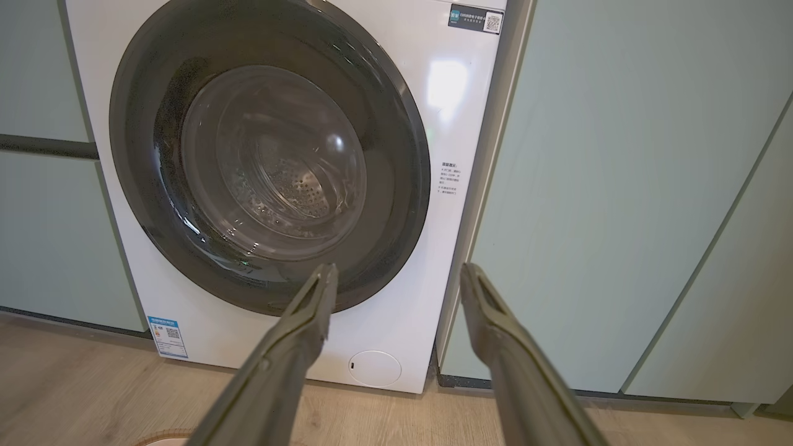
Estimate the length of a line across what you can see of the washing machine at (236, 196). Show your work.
True size: about 59.6 cm
Edge pixels: (109, 196), (464, 196)
Size in the image = 464 - 109 = 355 px
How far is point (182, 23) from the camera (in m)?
0.384
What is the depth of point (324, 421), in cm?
61.1
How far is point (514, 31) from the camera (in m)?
0.406
